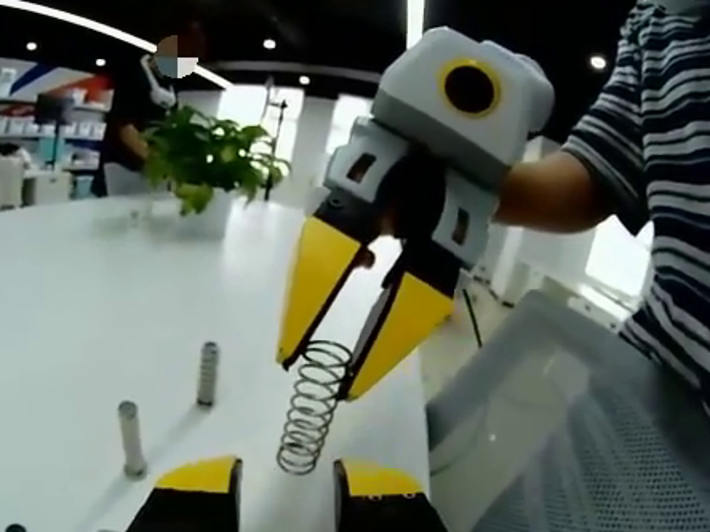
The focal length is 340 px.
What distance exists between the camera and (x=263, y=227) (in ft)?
3.569

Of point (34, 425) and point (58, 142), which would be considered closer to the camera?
point (34, 425)

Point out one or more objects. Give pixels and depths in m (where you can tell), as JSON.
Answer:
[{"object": "spring", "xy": [314, 406]}, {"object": "potted plant", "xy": [207, 152], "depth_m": 0.703}]

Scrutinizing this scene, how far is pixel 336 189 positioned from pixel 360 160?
0.084 feet

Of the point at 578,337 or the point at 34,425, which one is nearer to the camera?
the point at 34,425

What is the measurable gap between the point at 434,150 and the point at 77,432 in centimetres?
29.1

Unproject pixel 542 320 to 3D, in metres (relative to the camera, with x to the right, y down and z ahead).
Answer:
(0.183, 0.046, 0.287)

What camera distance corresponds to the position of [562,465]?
0.213 m

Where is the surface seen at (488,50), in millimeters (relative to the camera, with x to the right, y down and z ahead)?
(66, -100, 125)

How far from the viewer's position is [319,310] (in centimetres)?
9.8

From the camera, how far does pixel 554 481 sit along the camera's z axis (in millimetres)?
208

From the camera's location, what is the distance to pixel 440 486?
286 mm

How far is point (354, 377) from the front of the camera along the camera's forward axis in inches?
3.71

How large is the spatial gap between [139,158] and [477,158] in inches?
54.66

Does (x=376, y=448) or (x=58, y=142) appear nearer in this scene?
(x=376, y=448)

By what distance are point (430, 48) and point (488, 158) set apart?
2.34 inches

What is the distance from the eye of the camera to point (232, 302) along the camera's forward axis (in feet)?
1.482

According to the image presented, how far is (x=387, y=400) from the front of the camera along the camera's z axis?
0.324 meters
